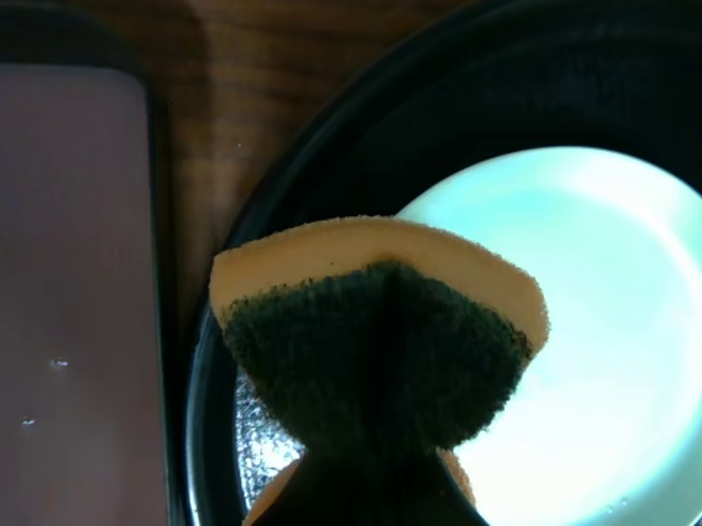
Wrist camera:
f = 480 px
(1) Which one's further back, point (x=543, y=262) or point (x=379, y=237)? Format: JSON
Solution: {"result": "point (x=543, y=262)"}
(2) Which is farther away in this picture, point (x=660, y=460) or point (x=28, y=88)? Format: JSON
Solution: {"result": "point (x=660, y=460)"}
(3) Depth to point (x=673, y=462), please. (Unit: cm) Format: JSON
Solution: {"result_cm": 20.6}
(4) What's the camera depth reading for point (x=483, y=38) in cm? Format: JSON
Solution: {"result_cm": 17.0}
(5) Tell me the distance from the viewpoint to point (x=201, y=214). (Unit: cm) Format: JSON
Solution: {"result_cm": 17.9}
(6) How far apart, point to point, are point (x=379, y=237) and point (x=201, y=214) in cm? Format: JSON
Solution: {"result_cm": 12.0}
